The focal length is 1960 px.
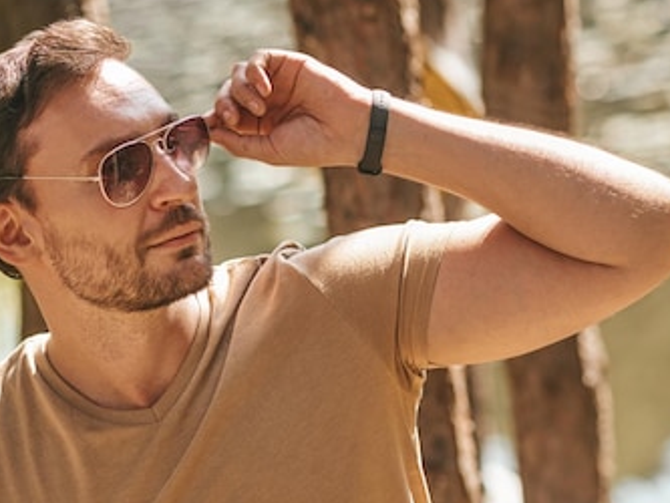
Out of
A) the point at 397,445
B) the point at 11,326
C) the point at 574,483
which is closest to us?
the point at 397,445

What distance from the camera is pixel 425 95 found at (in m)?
3.41

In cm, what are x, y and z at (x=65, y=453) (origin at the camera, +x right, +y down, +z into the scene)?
(-29, 22, 212)

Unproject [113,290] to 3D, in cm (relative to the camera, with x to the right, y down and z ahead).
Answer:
(-24, 4, 210)

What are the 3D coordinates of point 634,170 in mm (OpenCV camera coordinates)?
(304, -83, 1993)

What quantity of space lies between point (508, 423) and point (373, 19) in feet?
18.0

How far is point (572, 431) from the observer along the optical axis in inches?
175

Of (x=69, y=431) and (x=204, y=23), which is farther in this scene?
(x=204, y=23)

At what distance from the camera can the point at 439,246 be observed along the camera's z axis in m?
2.03

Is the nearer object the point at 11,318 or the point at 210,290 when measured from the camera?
the point at 210,290

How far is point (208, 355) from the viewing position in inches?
83.9

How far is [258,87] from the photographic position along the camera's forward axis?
209cm

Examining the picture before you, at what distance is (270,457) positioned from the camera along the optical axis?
2061 millimetres

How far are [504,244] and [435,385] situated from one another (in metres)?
1.39

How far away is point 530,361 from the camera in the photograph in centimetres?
438

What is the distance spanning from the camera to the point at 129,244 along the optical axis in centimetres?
208

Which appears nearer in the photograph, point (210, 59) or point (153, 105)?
point (153, 105)

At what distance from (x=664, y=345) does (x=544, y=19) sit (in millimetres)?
4997

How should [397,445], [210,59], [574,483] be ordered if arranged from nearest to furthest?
[397,445] → [574,483] → [210,59]

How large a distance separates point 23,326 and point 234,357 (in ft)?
5.23

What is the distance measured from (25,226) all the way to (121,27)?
12.8m

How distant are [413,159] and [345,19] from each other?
1.28 meters

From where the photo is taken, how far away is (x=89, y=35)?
84.2 inches
